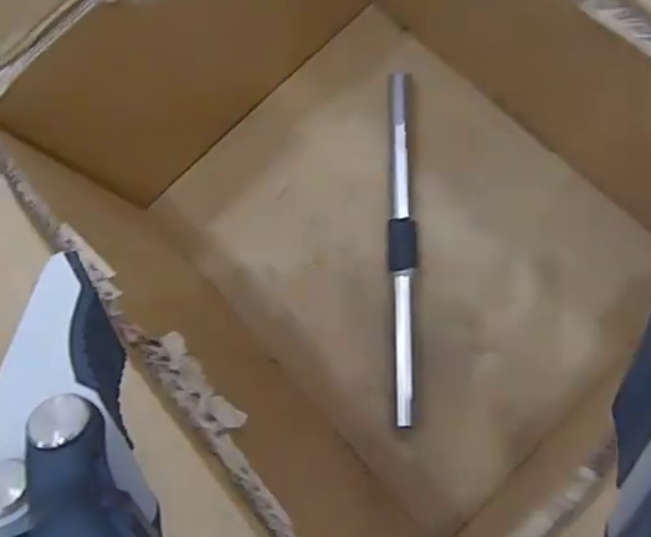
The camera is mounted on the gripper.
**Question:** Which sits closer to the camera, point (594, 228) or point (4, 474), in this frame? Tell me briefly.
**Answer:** Closer: point (4, 474)

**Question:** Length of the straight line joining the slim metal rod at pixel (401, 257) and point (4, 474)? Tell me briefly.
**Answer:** Roughly 0.286 metres in a straight line.

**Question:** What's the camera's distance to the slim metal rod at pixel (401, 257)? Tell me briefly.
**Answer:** I'd estimate 0.360 metres.

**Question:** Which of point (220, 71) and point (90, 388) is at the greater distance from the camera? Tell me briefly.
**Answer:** It would be point (220, 71).

